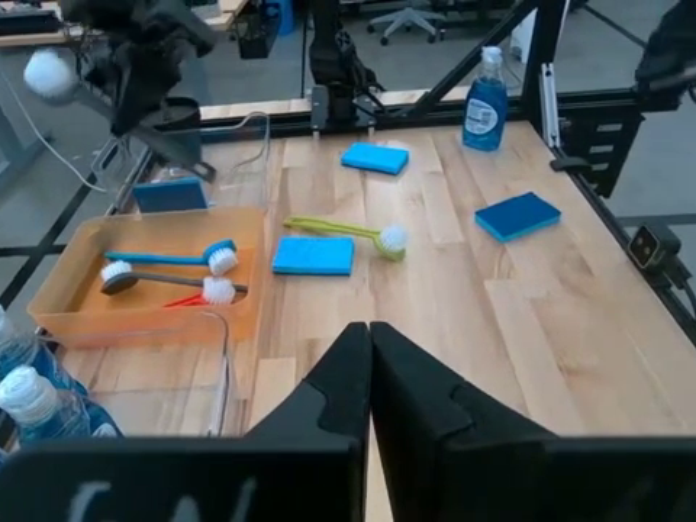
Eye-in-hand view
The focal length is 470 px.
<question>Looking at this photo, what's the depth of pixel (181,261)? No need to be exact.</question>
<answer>Roughly 63 centimetres.</answer>
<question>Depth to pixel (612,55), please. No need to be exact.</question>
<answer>Roughly 338 centimetres.</answer>
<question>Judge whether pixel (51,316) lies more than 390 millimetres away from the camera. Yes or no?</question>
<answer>Yes.</answer>
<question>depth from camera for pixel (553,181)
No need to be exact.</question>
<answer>Roughly 76 centimetres.</answer>
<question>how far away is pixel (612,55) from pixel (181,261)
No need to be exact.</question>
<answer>Roughly 375 centimetres.</answer>
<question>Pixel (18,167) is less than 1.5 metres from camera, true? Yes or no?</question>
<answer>No.</answer>
